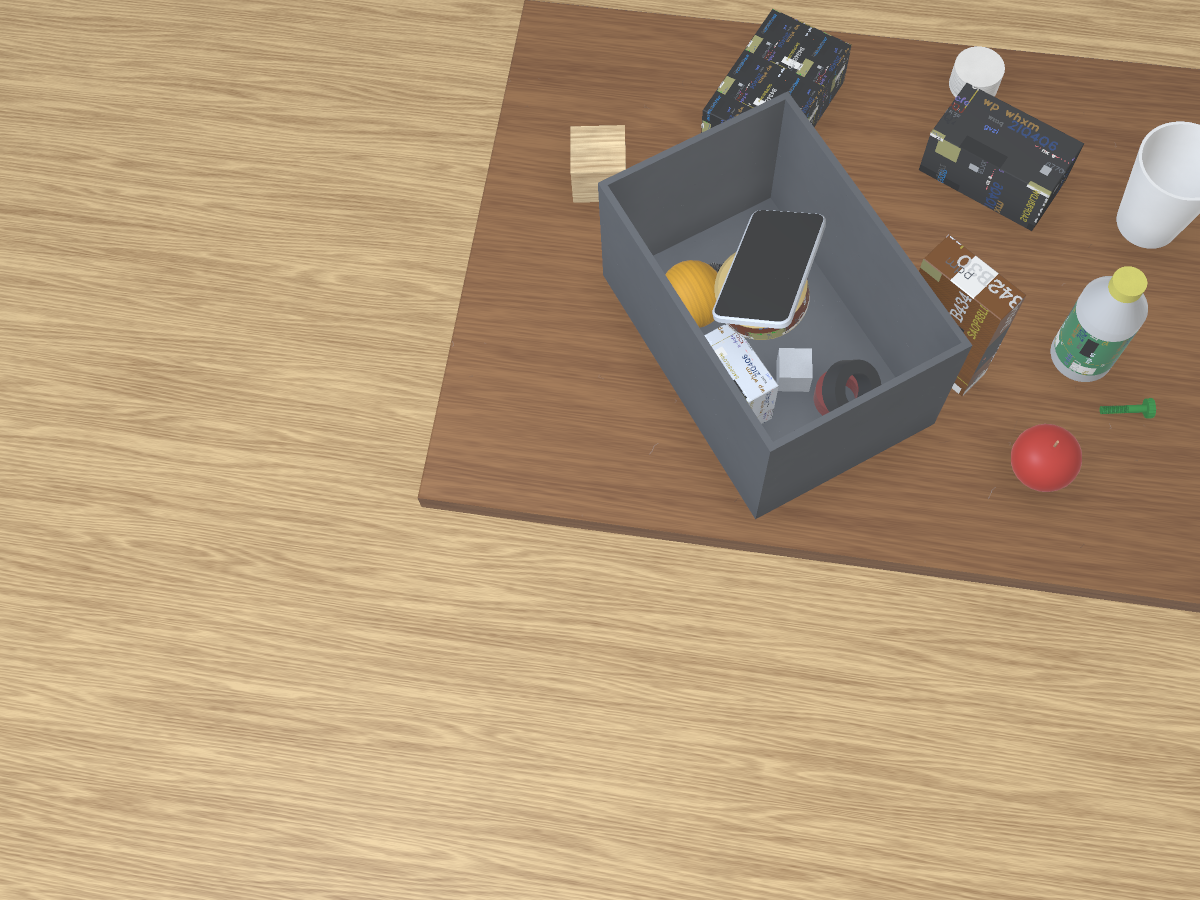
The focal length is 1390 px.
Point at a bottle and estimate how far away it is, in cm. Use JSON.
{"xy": [1101, 325], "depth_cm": 125.4}
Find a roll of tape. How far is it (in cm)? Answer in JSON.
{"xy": [841, 377], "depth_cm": 128.5}
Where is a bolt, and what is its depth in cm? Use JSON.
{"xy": [1143, 408], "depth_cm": 132.2}
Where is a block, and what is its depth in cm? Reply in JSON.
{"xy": [794, 369], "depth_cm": 132.6}
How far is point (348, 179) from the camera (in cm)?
257.6
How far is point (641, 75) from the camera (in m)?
1.500
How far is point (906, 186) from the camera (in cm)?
143.8
